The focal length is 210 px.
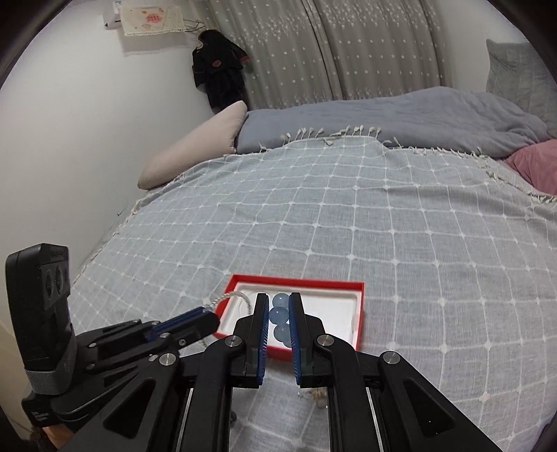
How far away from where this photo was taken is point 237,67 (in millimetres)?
1635

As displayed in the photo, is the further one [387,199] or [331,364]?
[387,199]

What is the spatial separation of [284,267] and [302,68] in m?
2.243

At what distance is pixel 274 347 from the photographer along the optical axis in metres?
0.206

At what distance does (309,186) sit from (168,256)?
390mm

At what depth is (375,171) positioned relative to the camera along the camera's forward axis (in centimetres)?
50.0

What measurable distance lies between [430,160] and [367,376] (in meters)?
0.642

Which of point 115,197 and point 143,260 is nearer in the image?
point 143,260

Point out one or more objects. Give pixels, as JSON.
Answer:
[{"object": "light blue bead bracelet", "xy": [280, 315]}]

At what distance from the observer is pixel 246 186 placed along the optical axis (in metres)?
0.620

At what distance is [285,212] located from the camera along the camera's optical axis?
0.464 metres

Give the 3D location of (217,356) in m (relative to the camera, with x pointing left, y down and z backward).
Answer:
(0.023, 0.041, -0.070)

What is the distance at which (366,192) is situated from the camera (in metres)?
0.442

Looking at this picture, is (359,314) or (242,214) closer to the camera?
(359,314)

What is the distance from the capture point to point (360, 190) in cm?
45.4

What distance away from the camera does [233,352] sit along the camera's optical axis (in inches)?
2.89

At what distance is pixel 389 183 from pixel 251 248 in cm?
34.6

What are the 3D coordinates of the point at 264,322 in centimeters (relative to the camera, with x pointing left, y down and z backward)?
(0.7, 3.7, -10.0)
